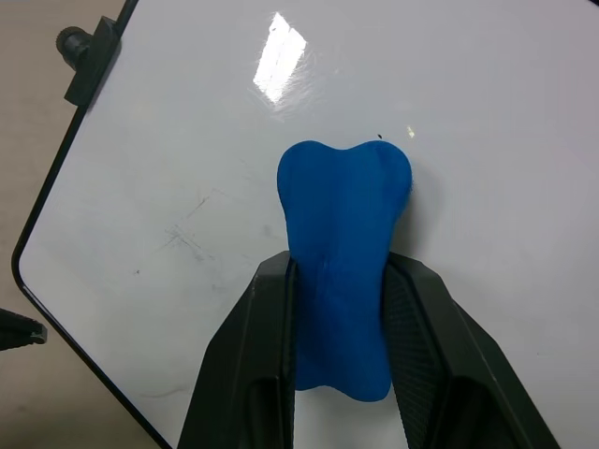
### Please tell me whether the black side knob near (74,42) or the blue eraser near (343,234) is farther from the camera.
The black side knob.

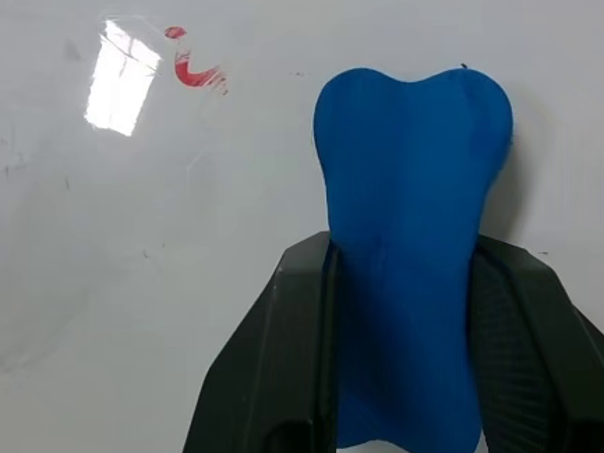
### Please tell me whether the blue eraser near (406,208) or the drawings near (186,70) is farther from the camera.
The drawings.

